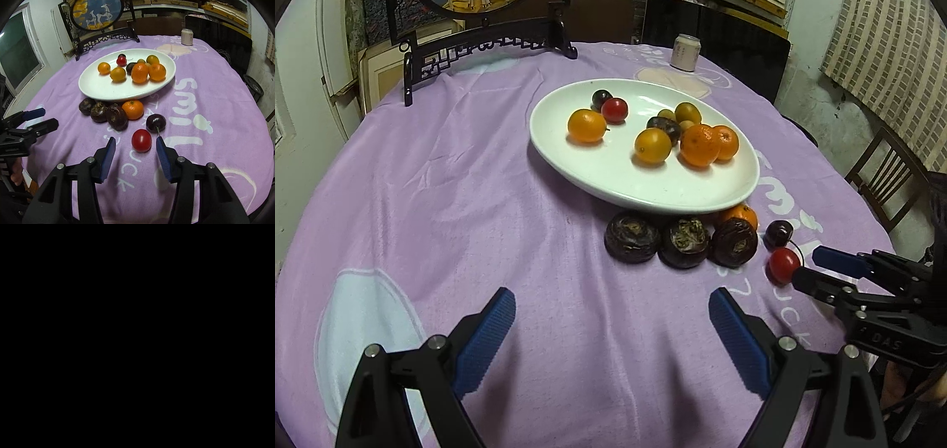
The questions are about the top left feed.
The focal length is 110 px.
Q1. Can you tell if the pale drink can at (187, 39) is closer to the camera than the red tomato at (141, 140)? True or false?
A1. false

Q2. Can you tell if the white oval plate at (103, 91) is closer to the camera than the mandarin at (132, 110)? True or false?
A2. false

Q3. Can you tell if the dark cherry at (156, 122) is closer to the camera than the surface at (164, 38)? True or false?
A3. true

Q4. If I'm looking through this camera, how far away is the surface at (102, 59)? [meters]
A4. roughly 0.318 m

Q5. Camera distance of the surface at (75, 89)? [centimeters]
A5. roughly 27.9 cm

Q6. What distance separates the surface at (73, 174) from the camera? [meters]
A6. roughly 0.061 m

